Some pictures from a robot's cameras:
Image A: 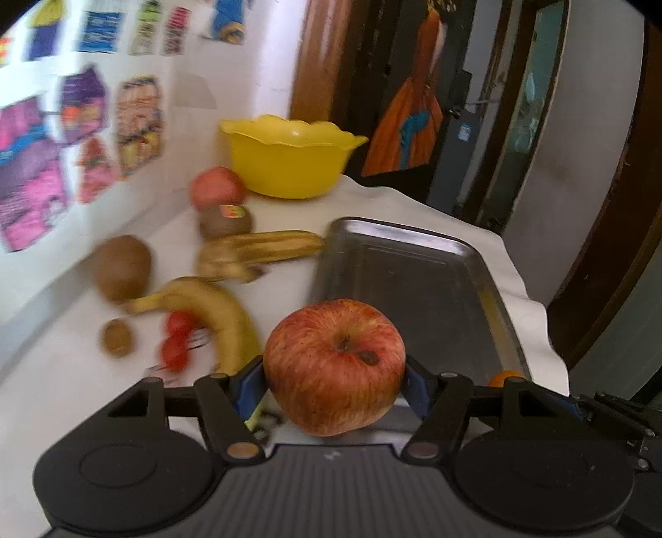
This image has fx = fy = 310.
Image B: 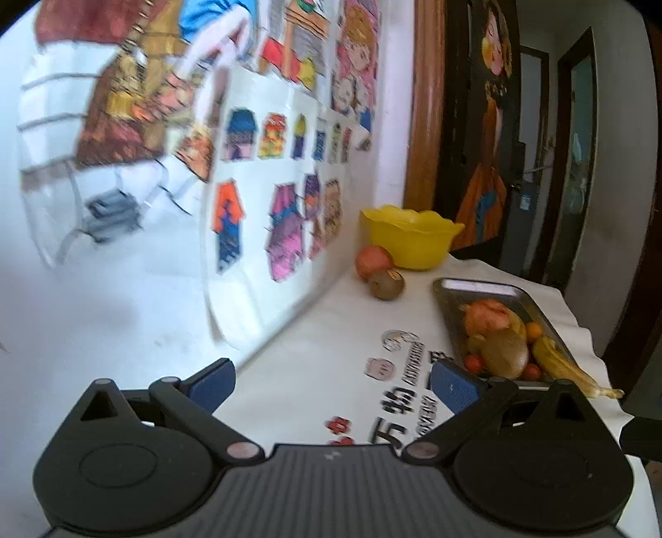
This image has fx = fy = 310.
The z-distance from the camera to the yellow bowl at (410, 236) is 56 cm.
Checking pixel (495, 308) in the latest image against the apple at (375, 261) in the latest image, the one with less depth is pixel (495, 308) in the latest image.
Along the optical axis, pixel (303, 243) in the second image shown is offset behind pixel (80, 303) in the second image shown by 26 cm.
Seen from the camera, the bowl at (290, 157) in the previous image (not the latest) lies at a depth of 36 cm.
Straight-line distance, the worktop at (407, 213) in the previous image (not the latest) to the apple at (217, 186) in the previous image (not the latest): 30 cm.
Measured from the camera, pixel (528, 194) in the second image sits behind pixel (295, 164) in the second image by 139 cm.
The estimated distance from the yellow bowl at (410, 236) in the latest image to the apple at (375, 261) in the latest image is 10 cm.
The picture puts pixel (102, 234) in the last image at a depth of 14 cm.
